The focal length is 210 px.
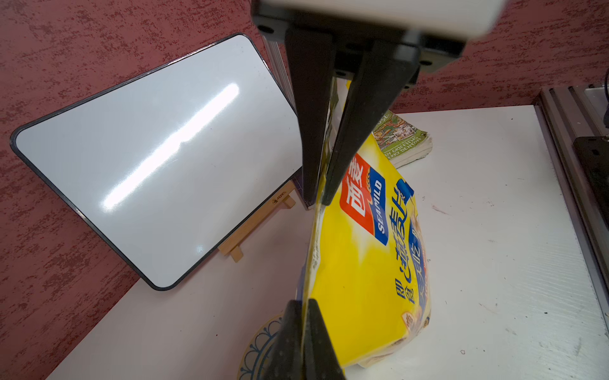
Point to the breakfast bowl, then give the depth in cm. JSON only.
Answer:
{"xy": [258, 345], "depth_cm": 26.4}

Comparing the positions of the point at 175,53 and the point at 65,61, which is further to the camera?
the point at 175,53

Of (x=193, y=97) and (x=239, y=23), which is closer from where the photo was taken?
(x=193, y=97)

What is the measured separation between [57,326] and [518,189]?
0.845m

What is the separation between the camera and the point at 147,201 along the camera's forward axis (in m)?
0.353

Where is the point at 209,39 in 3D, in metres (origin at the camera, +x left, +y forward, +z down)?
(0.252, 0.581, -0.379)

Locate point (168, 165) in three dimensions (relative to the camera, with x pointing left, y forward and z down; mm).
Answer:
(233, 372, -37)

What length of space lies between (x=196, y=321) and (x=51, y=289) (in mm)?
274

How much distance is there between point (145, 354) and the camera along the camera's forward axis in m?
0.349

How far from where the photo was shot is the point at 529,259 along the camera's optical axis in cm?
28.0

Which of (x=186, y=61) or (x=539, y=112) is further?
(x=539, y=112)

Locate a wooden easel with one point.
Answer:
(254, 226)

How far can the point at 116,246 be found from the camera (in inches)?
12.99

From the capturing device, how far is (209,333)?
0.341 m

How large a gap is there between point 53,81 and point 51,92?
1.9 centimetres

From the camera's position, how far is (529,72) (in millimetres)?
507

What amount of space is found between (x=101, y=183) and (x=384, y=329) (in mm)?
417

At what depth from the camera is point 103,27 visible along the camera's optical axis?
40.1cm

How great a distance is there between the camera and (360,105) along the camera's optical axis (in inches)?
3.96
